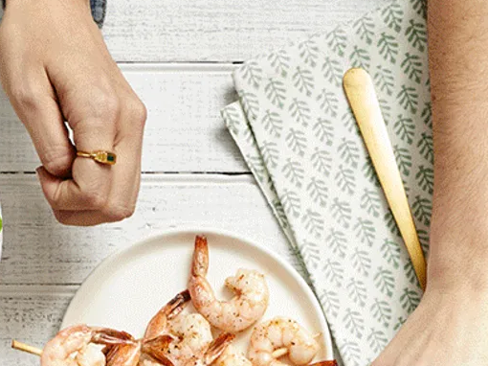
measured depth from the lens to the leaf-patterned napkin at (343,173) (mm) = 926
